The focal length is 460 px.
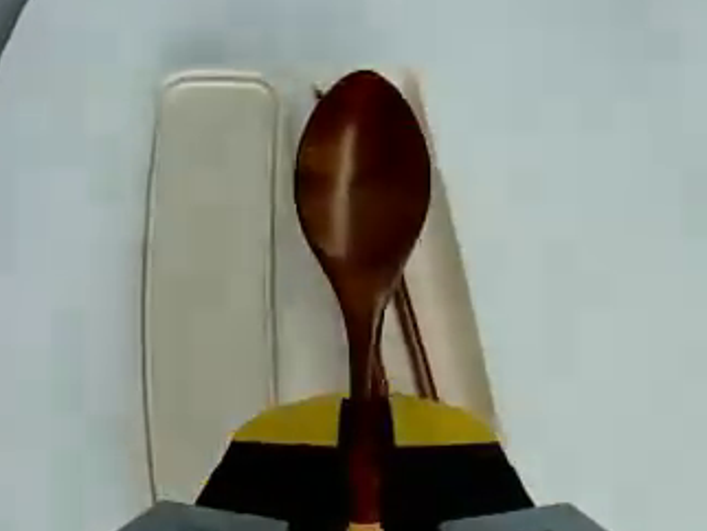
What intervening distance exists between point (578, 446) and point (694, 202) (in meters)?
0.162

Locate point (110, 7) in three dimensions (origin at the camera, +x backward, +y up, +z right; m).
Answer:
(-0.181, 0.122, -0.122)

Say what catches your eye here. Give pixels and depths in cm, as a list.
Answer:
- table (618, 117): 22.4 cm
- pale case (211, 270): 17.3 cm
- glossy brown wooden spoon (361, 205): 13.1 cm

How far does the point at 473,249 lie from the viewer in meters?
0.194

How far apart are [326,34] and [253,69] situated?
0.130 feet

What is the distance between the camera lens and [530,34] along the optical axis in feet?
0.727

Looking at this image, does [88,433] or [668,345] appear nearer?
[88,433]

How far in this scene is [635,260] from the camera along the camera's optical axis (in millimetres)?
211

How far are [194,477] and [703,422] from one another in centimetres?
26.8

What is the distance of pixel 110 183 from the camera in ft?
0.559

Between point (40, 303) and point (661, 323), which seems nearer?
point (40, 303)

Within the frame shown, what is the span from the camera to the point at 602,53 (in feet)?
0.759

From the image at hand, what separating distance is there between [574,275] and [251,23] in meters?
0.193

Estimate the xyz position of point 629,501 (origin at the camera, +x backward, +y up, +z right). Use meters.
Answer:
(-0.191, -0.131, 0.141)

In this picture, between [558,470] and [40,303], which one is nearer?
[40,303]

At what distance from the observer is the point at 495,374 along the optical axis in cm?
18.7

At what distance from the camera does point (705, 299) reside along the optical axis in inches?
8.58

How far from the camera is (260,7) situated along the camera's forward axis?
19.5cm
